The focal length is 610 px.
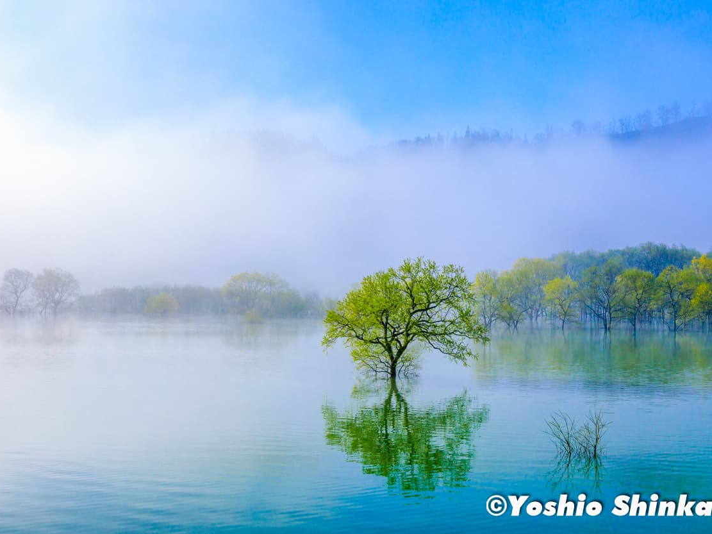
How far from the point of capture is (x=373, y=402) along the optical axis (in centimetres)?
3778

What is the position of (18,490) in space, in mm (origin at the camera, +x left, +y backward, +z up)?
(11216, -20141, -7452)

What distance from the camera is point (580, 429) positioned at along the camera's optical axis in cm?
2680

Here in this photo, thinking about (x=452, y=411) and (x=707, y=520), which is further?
(x=452, y=411)

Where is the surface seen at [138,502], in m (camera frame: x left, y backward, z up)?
(6.76, -18.86, -7.31)

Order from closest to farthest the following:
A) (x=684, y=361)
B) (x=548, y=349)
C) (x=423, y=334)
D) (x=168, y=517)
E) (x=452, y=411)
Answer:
(x=168, y=517) < (x=452, y=411) < (x=423, y=334) < (x=684, y=361) < (x=548, y=349)

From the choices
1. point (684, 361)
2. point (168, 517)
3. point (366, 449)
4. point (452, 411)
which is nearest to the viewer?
point (168, 517)

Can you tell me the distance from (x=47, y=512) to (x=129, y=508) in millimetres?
2348

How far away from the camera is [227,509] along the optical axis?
18.3 meters

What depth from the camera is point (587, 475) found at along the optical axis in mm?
21388

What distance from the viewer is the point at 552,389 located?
1662 inches

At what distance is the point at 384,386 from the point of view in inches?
1771

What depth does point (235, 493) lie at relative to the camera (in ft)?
64.5

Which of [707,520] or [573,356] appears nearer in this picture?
[707,520]

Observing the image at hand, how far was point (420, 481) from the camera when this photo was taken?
20922mm

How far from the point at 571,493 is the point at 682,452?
7864mm

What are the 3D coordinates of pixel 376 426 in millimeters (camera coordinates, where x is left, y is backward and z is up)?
(-1016, -30415, -7935)

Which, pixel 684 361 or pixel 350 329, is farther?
pixel 684 361

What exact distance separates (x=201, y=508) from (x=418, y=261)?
29645 millimetres

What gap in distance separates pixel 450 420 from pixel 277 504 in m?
14.9

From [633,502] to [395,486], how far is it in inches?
288

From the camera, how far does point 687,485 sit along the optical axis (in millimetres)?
20275

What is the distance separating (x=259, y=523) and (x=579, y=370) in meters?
42.9
